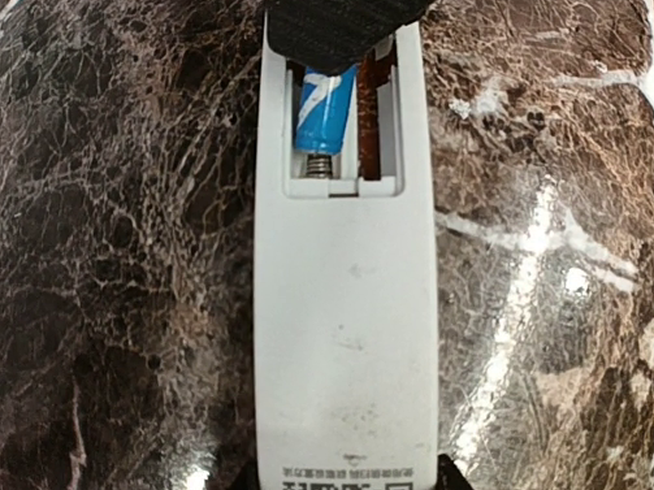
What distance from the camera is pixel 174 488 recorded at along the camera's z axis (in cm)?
9.5

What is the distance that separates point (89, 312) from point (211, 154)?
0.167 feet

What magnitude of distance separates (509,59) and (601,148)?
0.038 metres

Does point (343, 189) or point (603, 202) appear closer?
point (343, 189)

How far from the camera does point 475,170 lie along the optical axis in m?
0.109

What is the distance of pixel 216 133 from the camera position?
10.9cm

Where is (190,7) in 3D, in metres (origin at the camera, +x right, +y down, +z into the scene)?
(-0.041, -0.070, 0.115)

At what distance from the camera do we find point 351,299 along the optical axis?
0.268 feet

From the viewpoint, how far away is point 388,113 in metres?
0.091

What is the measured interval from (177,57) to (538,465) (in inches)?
5.78

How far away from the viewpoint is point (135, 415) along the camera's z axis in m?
0.098

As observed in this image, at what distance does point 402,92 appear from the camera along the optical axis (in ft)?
0.288

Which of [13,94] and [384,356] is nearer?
[384,356]

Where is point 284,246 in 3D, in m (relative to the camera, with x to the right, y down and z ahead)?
(-0.008, 0.000, 0.084)

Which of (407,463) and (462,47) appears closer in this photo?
(407,463)

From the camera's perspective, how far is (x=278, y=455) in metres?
0.078

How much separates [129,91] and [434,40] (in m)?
0.086

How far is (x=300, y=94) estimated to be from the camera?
3.55 inches

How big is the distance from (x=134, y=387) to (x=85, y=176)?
0.185 ft

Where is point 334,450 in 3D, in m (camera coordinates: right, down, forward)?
(0.001, 0.038, 0.078)

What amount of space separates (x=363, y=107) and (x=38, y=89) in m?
0.098
